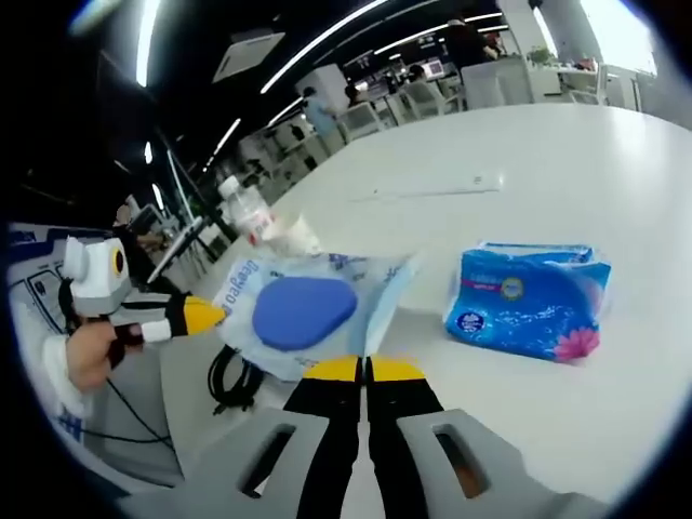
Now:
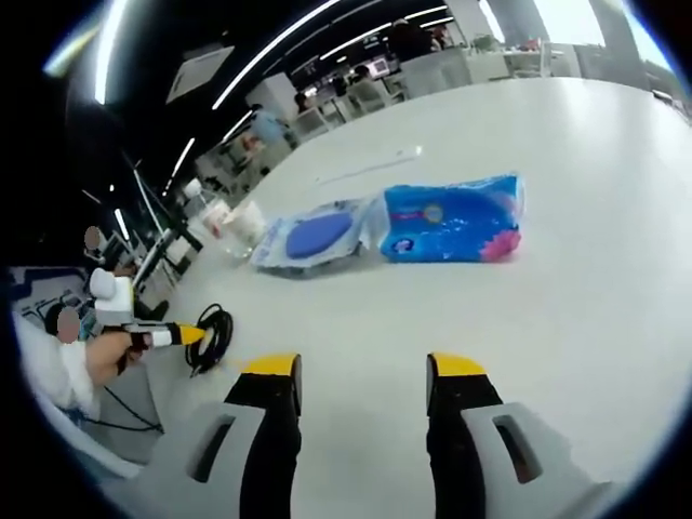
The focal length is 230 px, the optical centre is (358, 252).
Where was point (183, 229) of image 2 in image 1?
[217, 217]
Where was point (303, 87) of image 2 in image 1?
[355, 80]
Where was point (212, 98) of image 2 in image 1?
[260, 82]
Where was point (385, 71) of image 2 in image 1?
[440, 74]
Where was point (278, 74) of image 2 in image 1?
[329, 64]
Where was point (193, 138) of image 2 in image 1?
[238, 119]
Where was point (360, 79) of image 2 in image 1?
[415, 79]
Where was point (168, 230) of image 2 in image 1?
[200, 218]
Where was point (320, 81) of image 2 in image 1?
[373, 76]
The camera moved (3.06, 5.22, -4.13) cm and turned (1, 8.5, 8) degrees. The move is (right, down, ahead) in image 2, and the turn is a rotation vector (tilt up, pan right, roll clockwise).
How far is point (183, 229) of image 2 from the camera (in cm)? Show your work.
Match in image 1: (217, 217)
Lens distortion: too large to triangulate
Estimated depth ≈ 70.1 cm
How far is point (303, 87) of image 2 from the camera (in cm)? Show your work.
Match in image 1: (355, 80)
Lens distortion: too large to triangulate
Estimated depth ≈ 287.6 cm
